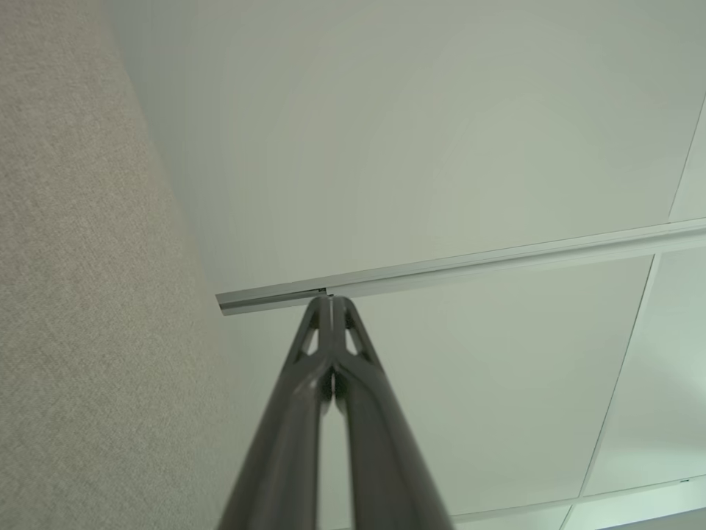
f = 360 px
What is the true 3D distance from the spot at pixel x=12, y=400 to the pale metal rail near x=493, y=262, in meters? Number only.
0.839
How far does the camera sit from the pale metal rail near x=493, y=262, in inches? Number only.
33.0
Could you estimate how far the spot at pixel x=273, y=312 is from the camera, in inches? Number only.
33.1
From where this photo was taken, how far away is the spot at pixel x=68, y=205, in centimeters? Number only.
21.4
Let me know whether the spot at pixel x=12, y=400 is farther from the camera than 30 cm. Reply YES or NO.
NO
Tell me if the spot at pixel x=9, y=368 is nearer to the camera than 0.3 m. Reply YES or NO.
YES
